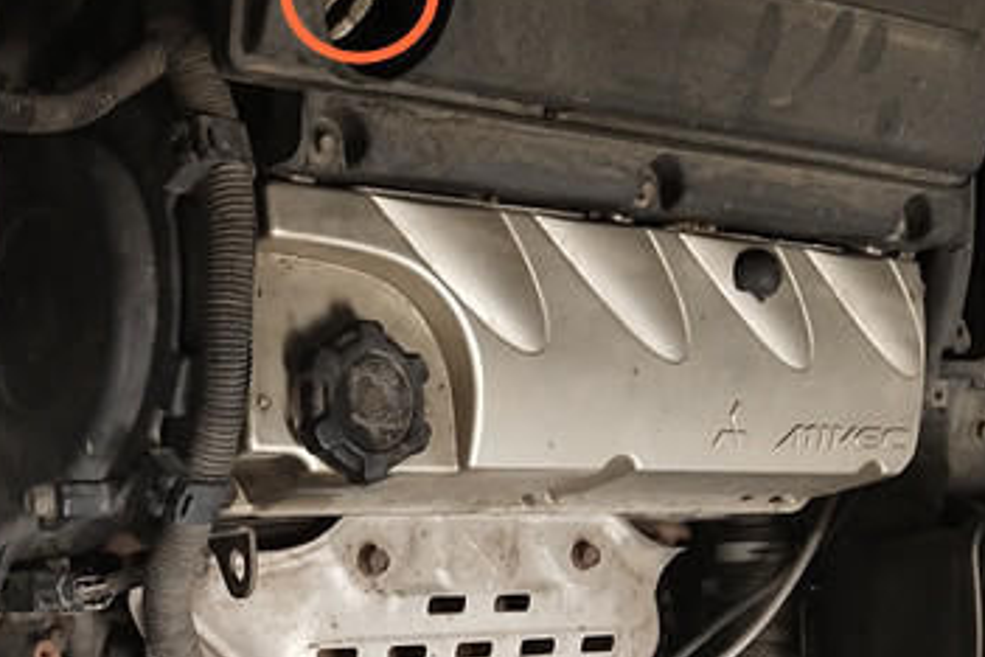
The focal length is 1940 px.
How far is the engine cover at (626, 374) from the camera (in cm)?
80.3
